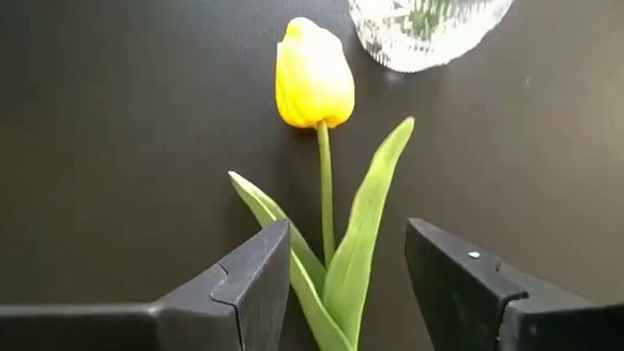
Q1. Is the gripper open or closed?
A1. The gripper is open, with a gap between its two fingers.

Q2. Quick sanity check: the yellow tulip located at (314, 75) more than 8 cm out from the camera?
A2. Yes

Q3. I want to know how far the tabletop located at (101, 109) is from the camera. [centimeters]
A3. 16.9 cm

Q4. what depth is the spot at pixel (417, 0) at
[centimeters]
A4. 13.5 cm

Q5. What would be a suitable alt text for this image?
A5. A yellow tulip on a dark surface between the open fingers of a black gripper, with part of a clear glass object above.

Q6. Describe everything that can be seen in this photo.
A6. A single yellow tulip with a green stem and long green leaves lies on a dark, plain surface. Part of a clear, ridged glass object shows at the top edge. Two dark gripper fingers reach in from the bottom left and bottom right.

